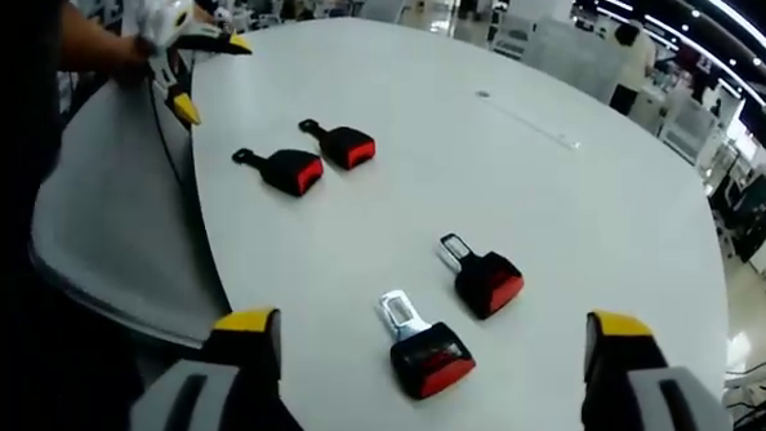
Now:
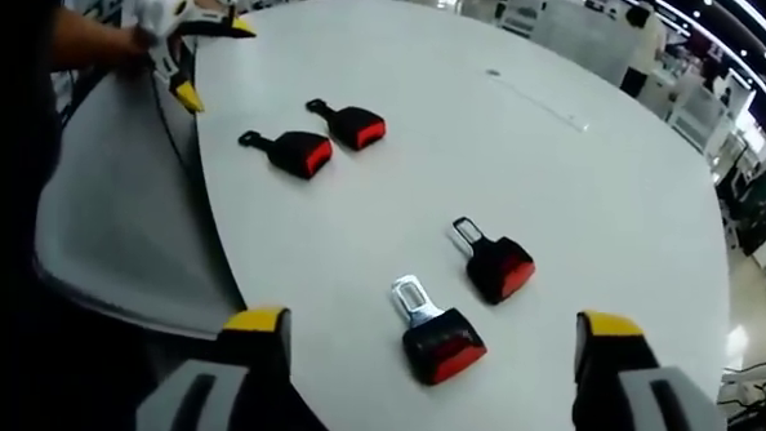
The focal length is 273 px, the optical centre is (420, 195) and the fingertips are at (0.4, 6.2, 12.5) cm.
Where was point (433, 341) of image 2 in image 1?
[421, 355]
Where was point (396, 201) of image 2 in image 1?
[385, 219]
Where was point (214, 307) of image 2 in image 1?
[203, 316]
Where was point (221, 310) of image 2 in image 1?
[209, 319]
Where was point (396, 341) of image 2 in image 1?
[384, 355]
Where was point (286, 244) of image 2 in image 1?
[276, 258]
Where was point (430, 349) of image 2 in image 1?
[417, 362]
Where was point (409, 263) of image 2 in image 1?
[397, 279]
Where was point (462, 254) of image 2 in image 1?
[450, 270]
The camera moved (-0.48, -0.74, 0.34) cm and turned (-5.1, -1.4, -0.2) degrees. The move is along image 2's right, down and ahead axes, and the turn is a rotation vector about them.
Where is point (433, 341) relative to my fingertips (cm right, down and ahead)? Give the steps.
Same point in image 1: (421, 355)
Lens distortion: too large to triangulate
Estimated depth ≈ 16.7 cm
Right of the camera ≈ 0.8 cm
Down from the camera ≈ 9.9 cm
Offset = (right, down, depth) - fingertips = (0.8, 9.9, 16.7) - (0.4, 6.2, 12.5) = (0.4, 3.7, 4.2) cm
Between the fingers? no
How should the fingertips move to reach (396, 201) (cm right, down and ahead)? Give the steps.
Same point in image 1: (385, 219)
Lens distortion: small
Without the rotation = (385, 219) rotated by (5.1, 1.4, 0.2) degrees = (392, 194)
Parallax in y = 194 - 201 = -7 px, too small to triangulate
Estimated depth ≈ 28.2 cm
Right of the camera = (x - centre x) * depth / focal length = (396 - 420) * 28.2 / 273 = -2.5 cm
Down from the camera = (y - centre y) * depth / focal length = (201 - 195) * 28.2 / 273 = 0.6 cm
Offset = (right, down, depth) - fingertips = (-2.5, 0.6, 28.2) - (0.4, 6.2, 12.5) = (-2.9, -5.6, 15.7) cm
Between the fingers? no
